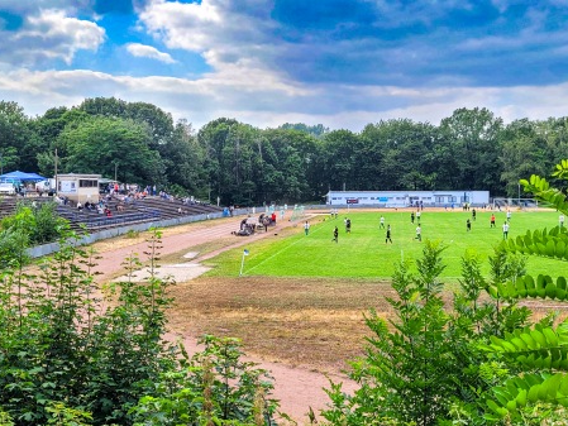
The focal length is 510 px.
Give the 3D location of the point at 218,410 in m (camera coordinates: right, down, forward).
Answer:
(-0.77, 2.32, 6.02)

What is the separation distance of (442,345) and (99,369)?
5205mm

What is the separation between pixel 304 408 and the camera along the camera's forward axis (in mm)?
13496

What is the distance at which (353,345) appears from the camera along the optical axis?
726 inches

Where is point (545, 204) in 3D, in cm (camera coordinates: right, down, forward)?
(223, -8, 446)

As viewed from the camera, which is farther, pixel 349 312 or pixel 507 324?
pixel 349 312

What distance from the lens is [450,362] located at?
6701 millimetres

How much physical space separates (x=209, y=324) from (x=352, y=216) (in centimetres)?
5998

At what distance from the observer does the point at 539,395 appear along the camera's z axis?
3.15m

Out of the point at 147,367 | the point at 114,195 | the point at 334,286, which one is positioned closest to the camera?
the point at 147,367

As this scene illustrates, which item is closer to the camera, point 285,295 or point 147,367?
point 147,367

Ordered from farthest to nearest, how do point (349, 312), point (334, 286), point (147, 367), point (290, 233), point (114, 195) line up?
point (114, 195), point (290, 233), point (334, 286), point (349, 312), point (147, 367)

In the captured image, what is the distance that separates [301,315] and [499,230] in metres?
36.8

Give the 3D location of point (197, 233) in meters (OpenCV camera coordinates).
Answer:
(-9.56, 2.25, 56.87)

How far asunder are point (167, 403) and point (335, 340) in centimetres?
1433

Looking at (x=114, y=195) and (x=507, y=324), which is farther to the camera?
(x=114, y=195)

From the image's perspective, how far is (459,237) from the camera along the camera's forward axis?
155ft

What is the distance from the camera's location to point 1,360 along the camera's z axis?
7.45 metres

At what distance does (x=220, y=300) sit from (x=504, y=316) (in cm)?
1969

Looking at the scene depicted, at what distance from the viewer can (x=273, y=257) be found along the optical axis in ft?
128

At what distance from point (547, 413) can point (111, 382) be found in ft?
19.6

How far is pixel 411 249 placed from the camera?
131 feet

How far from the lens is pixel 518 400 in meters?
3.28
